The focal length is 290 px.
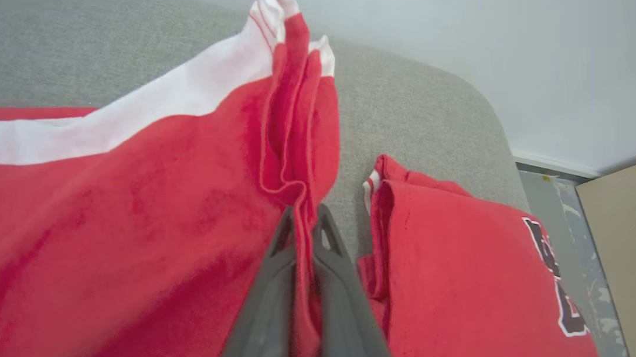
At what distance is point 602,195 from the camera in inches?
34.35

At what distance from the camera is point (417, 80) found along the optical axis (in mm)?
324

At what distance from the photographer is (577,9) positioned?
16.35 inches

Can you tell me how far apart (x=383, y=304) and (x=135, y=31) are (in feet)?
0.821

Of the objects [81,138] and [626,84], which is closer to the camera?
[81,138]

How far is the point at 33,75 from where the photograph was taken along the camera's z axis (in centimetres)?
16.9

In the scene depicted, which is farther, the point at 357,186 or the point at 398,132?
the point at 398,132

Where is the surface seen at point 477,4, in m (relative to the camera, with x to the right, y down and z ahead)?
(0.220, -0.239, 0.411)

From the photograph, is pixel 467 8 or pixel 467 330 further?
pixel 467 8

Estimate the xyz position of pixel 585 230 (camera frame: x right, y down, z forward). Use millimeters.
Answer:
(855, 164, 880)

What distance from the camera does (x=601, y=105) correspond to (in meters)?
0.593

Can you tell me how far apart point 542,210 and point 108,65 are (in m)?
1.057

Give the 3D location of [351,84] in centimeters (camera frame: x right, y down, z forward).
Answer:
(3.0, -8.5, 26.9)

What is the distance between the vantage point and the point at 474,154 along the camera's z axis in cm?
30.1

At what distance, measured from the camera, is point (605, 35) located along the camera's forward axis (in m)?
0.451

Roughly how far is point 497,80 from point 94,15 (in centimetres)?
58.5

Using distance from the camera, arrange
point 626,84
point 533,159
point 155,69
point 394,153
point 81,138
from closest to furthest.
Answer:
point 81,138
point 155,69
point 394,153
point 626,84
point 533,159

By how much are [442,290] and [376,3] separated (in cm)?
38.5

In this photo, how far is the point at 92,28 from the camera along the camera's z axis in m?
0.199

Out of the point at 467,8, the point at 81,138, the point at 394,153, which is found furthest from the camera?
the point at 467,8

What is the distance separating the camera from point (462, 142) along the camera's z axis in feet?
0.990

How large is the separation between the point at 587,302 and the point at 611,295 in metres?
0.131

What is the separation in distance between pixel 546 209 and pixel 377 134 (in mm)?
895
